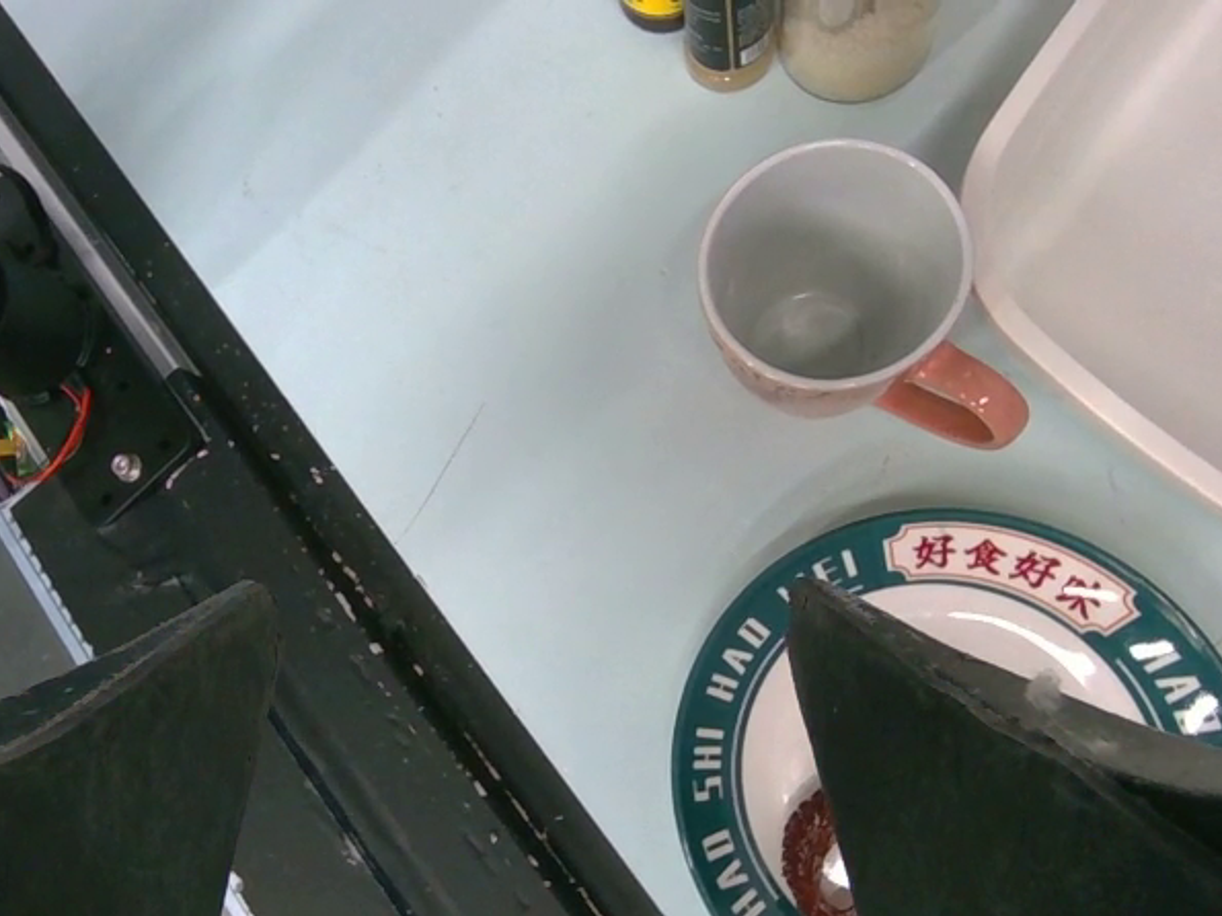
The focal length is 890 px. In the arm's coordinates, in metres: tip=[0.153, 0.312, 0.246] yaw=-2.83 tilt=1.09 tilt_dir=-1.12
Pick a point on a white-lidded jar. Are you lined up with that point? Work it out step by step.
White-lidded jar: pixel (855, 42)
Going straight down, the gripper lands at: (671, 634)
Gap right in the picture ≈ 0.083 m
Gap up in the picture ≈ 0.228 m
Picture right, in the arm's axes = (cos(yaw), sin(yaw)) = (cos(-2.83), sin(-2.83)) = (-0.952, -0.307)
Picture up, in the arm's axes = (-sin(yaw), cos(yaw)) = (0.307, -0.952)
Move = gap right × picture right + gap up × picture up = 0.083 × (-0.952, -0.307) + 0.228 × (0.307, -0.952) = (-0.009, -0.243) m
Target = tip + move = (0.153, 0.312) + (-0.009, -0.243) = (0.144, 0.069) m
Distance to move = √((-0.009)² + (-0.243)²) = 0.243 m
Lined up (within 0.02 m)? 0.243 ≥ 0.02, so no
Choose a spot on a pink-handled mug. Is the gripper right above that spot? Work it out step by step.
Pink-handled mug: pixel (836, 247)
Going straight down, the gripper lands at: (671, 634)
Gap right in the picture ≈ 0.070 m
Gap up in the picture ≈ 0.139 m
Picture right, in the arm's axes = (cos(yaw), sin(yaw)) = (cos(-2.83), sin(-2.83)) = (-0.952, -0.307)
Picture up, in the arm's axes = (-sin(yaw), cos(yaw)) = (0.307, -0.952)
Move = gap right × picture right + gap up × picture up = 0.070 × (-0.952, -0.307) + 0.139 × (0.307, -0.952) = (-0.024, -0.154) m
Target = tip + move = (0.153, 0.312) + (-0.024, -0.154) = (0.129, 0.158) m
Distance to move = √((-0.024)² + (-0.154)²) = 0.156 m
Lined up (within 0.02 m)? 0.156 ≥ 0.02, so no
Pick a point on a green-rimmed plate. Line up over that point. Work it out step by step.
Green-rimmed plate: pixel (1013, 590)
Going straight down, the gripper lands at: (671, 634)
Gap right in the picture ≈ 0.129 m
Gap up in the picture ≈ 0.015 m
Picture right, in the arm's axes = (cos(yaw), sin(yaw)) = (cos(-2.83), sin(-2.83)) = (-0.952, -0.307)
Picture up, in the arm's axes = (-sin(yaw), cos(yaw)) = (0.307, -0.952)
Move = gap right × picture right + gap up × picture up = 0.129 × (-0.952, -0.307) + 0.015 × (0.307, -0.952) = (-0.118, -0.054) m
Target = tip + move = (0.153, 0.312) + (-0.118, -0.054) = (0.035, 0.258) m
Distance to move = √((-0.118)² + (-0.054)²) = 0.130 m
Lined up before moving (within 0.02 m)? 0.130 ≥ 0.02, so no
